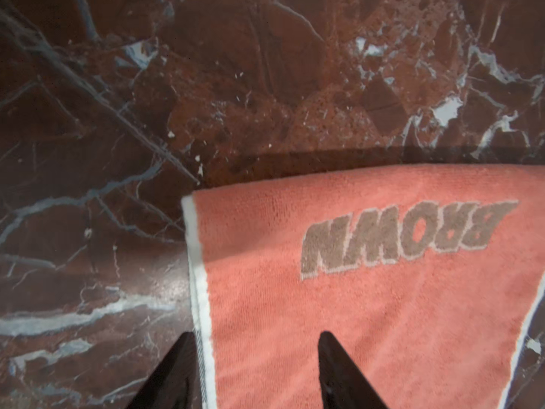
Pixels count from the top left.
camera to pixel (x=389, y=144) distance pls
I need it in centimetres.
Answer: 15.4 centimetres.
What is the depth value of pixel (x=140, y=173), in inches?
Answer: 4.5 inches.
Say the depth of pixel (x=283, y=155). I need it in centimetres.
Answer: 13.5 centimetres.
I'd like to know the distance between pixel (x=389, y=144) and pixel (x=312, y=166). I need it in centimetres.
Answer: 5.0 centimetres.
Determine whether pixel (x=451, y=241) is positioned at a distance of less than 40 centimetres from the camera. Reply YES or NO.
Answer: YES.
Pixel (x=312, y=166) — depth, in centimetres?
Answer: 14.2 centimetres.
